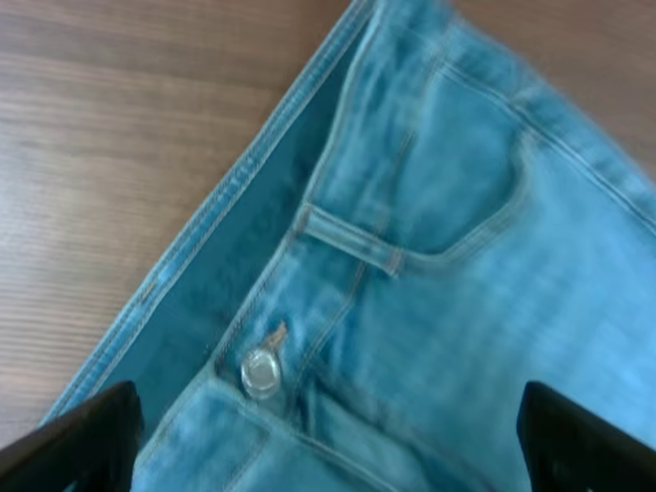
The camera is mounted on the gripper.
1. Which is closer to the camera if you compare point [226, 377] and point [537, 101]?
Between point [226, 377] and point [537, 101], the one that comes first in depth is point [226, 377].
2. Please report the distance between the lens and point [335, 306]. (in cm)
From where the picture was taken, point [335, 306] is about 20.5 cm away.
3. i need the depth for point [28, 304]
(in cm)
Point [28, 304] lies at roughly 17.1 cm from the camera.
